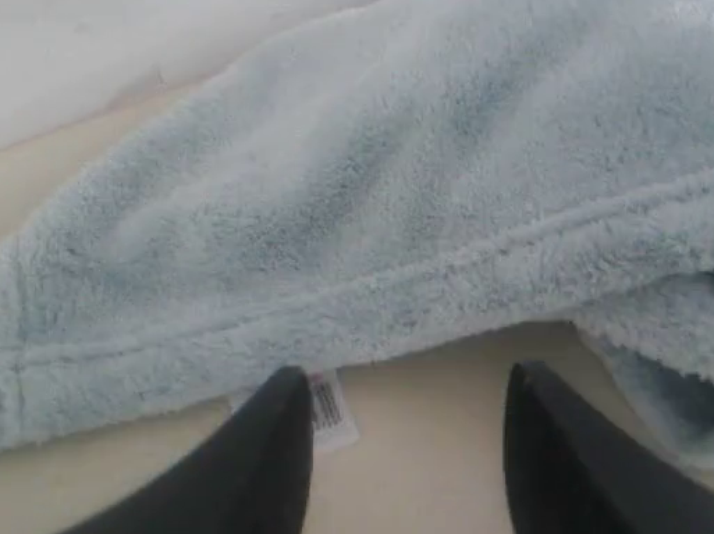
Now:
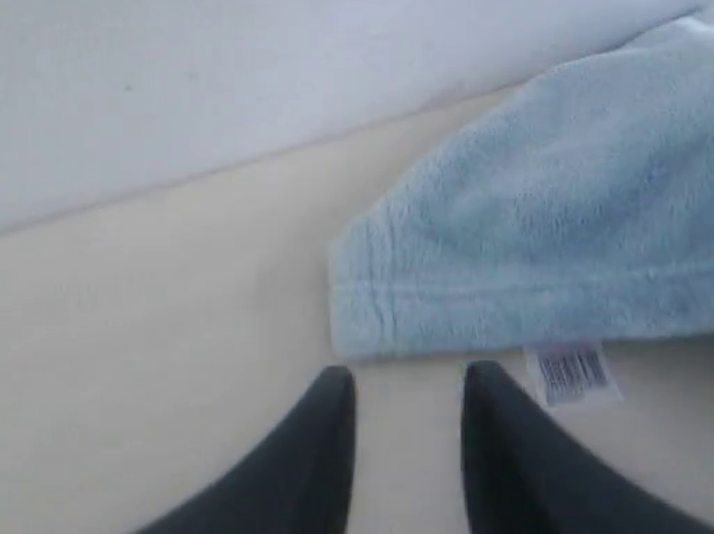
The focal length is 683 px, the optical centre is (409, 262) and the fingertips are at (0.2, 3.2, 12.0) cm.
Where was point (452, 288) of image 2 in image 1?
[112, 341]
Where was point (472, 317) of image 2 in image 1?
[137, 376]
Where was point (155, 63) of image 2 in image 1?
out of view
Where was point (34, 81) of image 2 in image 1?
out of view
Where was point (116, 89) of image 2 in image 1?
out of view
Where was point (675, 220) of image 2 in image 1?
[392, 215]
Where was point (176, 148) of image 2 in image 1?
out of view
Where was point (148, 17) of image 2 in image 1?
out of view
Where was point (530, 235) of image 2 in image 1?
[221, 257]
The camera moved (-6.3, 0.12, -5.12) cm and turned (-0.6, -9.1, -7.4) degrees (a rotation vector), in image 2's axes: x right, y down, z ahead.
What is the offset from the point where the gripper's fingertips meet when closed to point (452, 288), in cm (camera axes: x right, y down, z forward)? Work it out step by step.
Same point in image 1: (112, 341)
Lens distortion: small
Corrected for the turn = (112, 341) rotated by (0.6, 9.1, 7.4) degrees = (227, 300)
Shift in x = 227 - 452 = -225 px
Pixels from centre = 227 - 409 = -182 px
Depth = (focal length * move right - pixels from centre * move ahead) / shift = (683 * (-6.3) - (-182) * (-5.12)) / (-225) = (-4302.9 - 931.84) / (-225) = -5234.74 / (-225) = 23.3 cm
Right of the camera = (x - centre x) * depth / focal length = (452 - 409) * 23.3 / 683 = 1.5 cm
Down from the camera = (y - centre y) * depth / focal length = (288 - 262) * 23.3 / 683 = 0.9 cm
From the fingertips = (right, down, depth) - fingertips = (1.5, 0.9, 23.3) - (0.2, 3.2, 12.0) = (1.3, -2.3, 11.3) cm
Would closing now pinch that exact spot? no
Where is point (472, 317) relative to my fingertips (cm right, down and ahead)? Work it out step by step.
Same point in image 1: (137, 376)
Lens distortion: small
Corrected for the turn = (137, 376) rotated by (0.6, 9.1, 7.4) degrees = (245, 336)
Shift in x = 245 - 472 = -227 px
Pixels from centre = 245 - 409 = -164 px
Depth = (focal length * move right - pixels from centre * move ahead) / shift = (683 * (-6.3) - (-164) * (-5.12)) / (-227) = (-4302.9 - 839.68) / (-227) = -5142.58 / (-227) = 22.7 cm
Right of the camera = (x - centre x) * depth / focal length = (472 - 409) * 22.7 / 683 = 2.1 cm
Down from the camera = (y - centre y) * depth / focal length = (317 - 262) * 22.7 / 683 = 1.8 cm
From the fingertips = (right, down, depth) - fingertips = (2.1, 1.8, 22.7) - (0.2, 3.2, 12.0) = (1.9, -1.4, 10.7) cm
Would closing now pinch that exact spot? no
